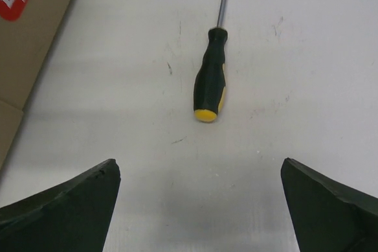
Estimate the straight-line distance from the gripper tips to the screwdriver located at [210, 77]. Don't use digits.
Nine centimetres.
